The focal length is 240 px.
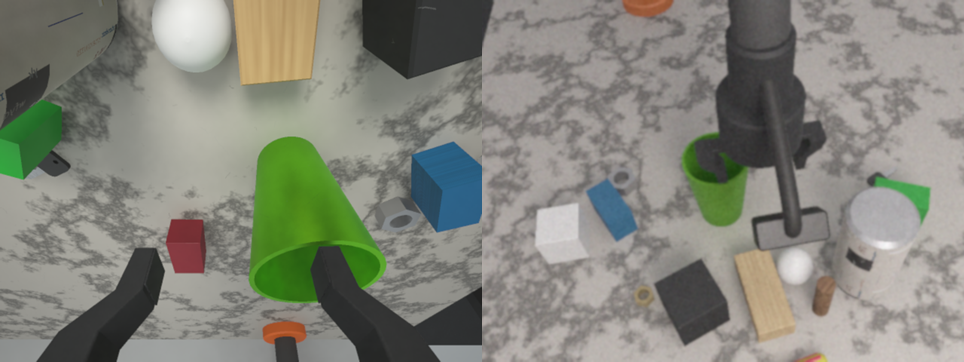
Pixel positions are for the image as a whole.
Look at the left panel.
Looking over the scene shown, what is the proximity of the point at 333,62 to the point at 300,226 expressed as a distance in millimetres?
106

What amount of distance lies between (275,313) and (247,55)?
458mm

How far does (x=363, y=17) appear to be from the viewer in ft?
0.436

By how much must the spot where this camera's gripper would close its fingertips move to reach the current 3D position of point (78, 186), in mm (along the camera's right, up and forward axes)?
(-147, 31, 110)

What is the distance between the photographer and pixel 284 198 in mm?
136

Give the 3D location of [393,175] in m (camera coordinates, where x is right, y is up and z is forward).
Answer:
(0.137, 0.004, 0.218)

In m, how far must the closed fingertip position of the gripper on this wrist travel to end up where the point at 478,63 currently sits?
0.192

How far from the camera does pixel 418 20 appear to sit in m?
0.091

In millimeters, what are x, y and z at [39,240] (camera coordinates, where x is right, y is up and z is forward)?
(-233, -69, 281)

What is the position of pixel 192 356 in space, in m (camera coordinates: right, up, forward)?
(-0.106, -0.389, 0.539)

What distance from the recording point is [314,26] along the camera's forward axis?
0.375 feet

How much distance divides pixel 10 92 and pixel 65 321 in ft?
1.857

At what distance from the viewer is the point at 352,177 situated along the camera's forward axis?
0.716ft

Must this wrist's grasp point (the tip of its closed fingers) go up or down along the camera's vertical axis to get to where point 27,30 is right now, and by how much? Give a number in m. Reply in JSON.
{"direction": "up", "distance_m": 0.080}

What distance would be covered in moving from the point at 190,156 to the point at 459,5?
0.558 feet

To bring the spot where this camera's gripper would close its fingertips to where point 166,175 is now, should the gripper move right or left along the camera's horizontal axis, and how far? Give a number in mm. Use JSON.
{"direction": "left", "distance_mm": 65}

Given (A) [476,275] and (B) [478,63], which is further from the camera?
(A) [476,275]

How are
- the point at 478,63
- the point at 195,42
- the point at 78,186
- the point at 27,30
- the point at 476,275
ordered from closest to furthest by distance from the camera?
1. the point at 27,30
2. the point at 195,42
3. the point at 478,63
4. the point at 78,186
5. the point at 476,275

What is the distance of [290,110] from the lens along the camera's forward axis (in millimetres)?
173

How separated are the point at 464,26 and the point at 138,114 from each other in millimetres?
179

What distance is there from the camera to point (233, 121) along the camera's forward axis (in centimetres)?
17.9

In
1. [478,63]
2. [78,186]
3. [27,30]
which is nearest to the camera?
[27,30]

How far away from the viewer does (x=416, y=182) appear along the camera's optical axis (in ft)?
0.694

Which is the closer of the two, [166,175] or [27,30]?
[27,30]

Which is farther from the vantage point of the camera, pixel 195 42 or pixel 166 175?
pixel 166 175

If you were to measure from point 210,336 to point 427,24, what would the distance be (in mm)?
632

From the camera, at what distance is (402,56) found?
0.106 metres
